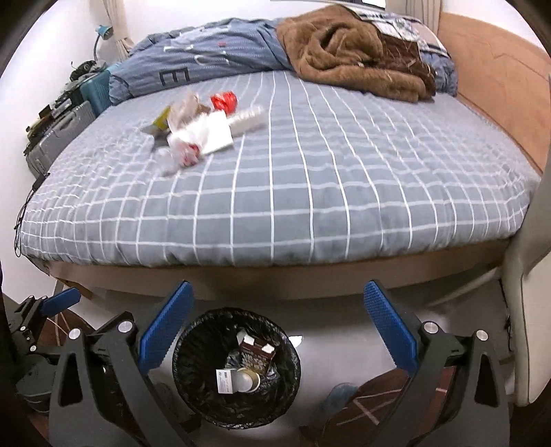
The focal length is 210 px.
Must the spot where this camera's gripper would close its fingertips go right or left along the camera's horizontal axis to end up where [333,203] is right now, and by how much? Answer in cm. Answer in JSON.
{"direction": "right", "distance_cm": 6.6}

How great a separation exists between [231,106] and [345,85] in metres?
0.452

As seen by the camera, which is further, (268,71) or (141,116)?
(268,71)

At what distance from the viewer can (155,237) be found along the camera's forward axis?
0.256 m

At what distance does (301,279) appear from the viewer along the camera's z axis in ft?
1.172

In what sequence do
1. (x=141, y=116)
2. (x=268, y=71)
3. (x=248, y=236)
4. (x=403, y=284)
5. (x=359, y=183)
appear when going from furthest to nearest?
1. (x=268, y=71)
2. (x=141, y=116)
3. (x=403, y=284)
4. (x=359, y=183)
5. (x=248, y=236)

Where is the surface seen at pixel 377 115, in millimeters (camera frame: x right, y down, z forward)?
(243, -275, 444)

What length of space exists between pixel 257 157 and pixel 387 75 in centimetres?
56.6

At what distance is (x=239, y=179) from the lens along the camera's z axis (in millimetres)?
282

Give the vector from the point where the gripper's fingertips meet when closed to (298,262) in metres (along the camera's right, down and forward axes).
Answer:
(0.022, 0.014, 0.146)

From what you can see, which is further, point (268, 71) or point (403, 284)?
point (268, 71)

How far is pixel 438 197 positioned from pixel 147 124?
718 mm

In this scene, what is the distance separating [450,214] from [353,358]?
54.3cm

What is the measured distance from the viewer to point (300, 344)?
0.601m

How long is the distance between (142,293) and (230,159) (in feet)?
1.339

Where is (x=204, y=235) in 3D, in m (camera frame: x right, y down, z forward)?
(-0.095, 0.014, 0.255)

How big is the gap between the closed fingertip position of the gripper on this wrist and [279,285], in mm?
259

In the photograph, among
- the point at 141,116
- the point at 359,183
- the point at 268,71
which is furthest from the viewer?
the point at 268,71

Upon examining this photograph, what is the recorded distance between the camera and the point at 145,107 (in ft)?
2.062

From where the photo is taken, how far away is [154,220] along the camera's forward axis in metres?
0.263

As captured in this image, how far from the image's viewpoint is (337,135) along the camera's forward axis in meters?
0.369

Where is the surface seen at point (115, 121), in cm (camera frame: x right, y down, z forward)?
(-67.3, -41.7, 58.9)

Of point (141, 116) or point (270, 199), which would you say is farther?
point (141, 116)

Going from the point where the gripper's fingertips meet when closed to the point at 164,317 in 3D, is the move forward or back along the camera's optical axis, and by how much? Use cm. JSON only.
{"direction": "back", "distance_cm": 5.4}

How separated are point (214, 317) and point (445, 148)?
2.144 ft

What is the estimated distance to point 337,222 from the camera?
26.1 centimetres

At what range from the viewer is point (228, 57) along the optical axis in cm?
69.9
